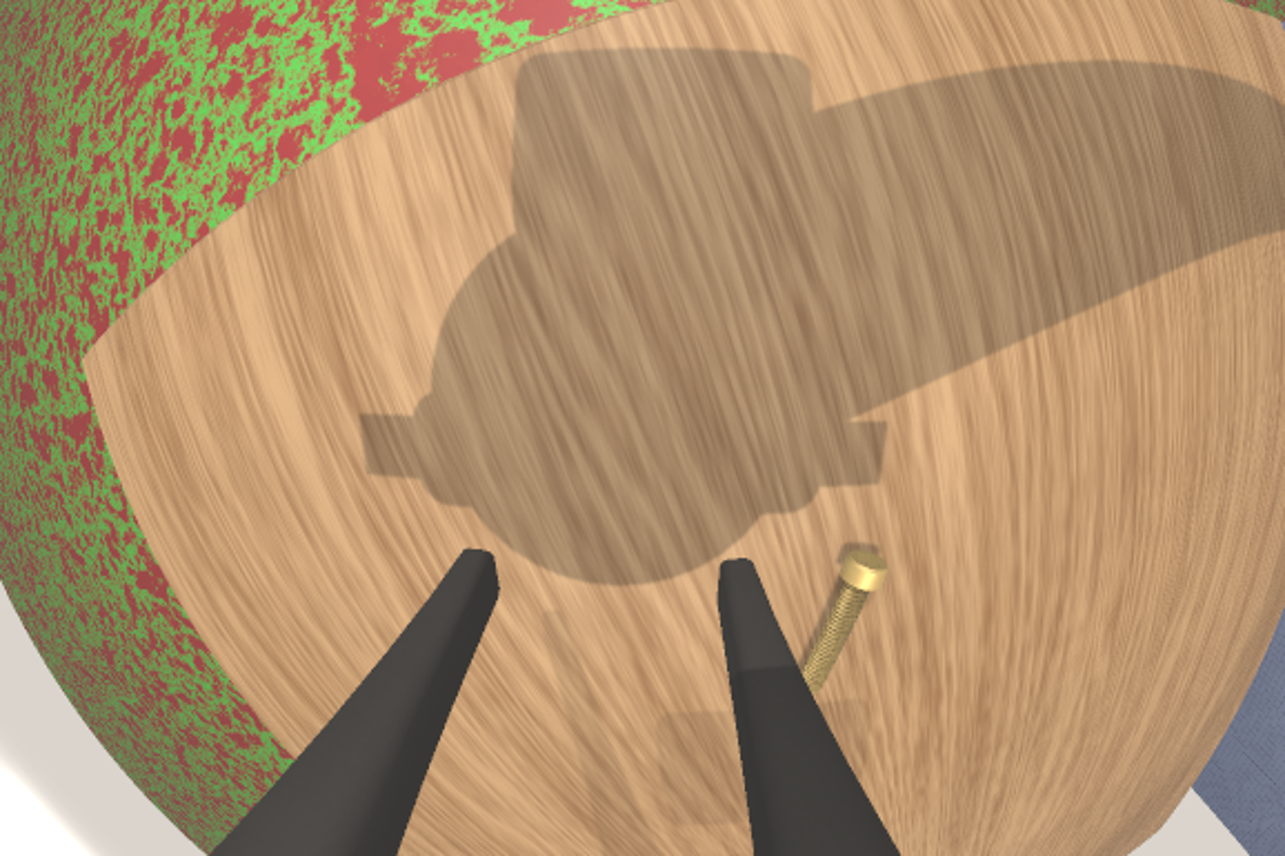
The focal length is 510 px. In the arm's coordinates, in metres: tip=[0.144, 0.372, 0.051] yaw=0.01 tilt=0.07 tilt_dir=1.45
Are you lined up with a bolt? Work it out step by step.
Bolt: at (843, 612)
Going straight down, the gripper lands at: (615, 517)
Gap right in the picture ≈ 0.061 m
Gap up in the picture ≈ -0.027 m
Picture right, in the arm's axes = (cos(yaw), sin(yaw)) = (cos(0.01), sin(0.01)) = (1.000, 0.010)
Picture up, in the arm's axes = (-sin(yaw), cos(yaw)) = (-0.010, 1.000)
Move = gap right × picture right + gap up × picture up = 0.061 × (1.000, 0.010) + (-0.027) × (-0.010, 1.000) = (0.061, -0.026) m
Target = tip + move = (0.144, 0.372) + (0.061, -0.026) = (0.205, 0.346) m
Distance to move = √(0.061² + (-0.026)²) = 0.066 m
Lined up (within 0.02 m)? 0.066 ≥ 0.02, so no
